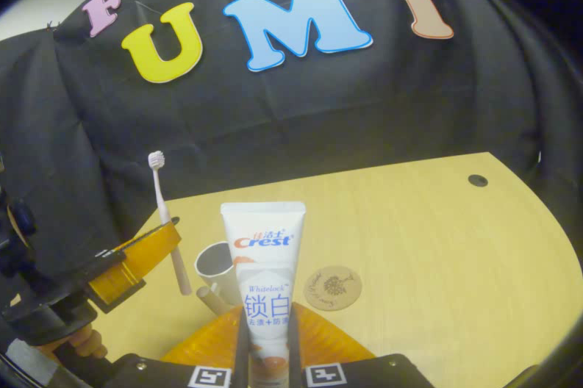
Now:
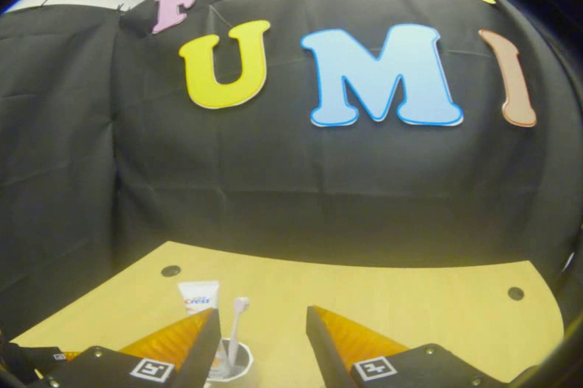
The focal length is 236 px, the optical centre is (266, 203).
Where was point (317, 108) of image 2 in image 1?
[251, 58]
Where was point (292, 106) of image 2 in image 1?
[230, 61]
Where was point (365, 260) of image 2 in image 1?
[329, 171]
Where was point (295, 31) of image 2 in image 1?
[217, 4]
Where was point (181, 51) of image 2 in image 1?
[123, 44]
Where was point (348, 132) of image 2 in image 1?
[281, 70]
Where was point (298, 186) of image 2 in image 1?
[254, 123]
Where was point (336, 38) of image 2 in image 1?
[251, 2]
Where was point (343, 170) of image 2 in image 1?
[285, 102]
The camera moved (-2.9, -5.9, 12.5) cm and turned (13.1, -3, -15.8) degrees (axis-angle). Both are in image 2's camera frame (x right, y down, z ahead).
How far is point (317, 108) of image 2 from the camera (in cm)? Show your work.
Match in image 1: (251, 58)
Lens distortion: too large to triangulate
Depth by eye: about 51.8 cm
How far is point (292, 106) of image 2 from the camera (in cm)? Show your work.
Match in image 1: (230, 61)
Lens distortion: too large to triangulate
Depth by eye: about 54.3 cm
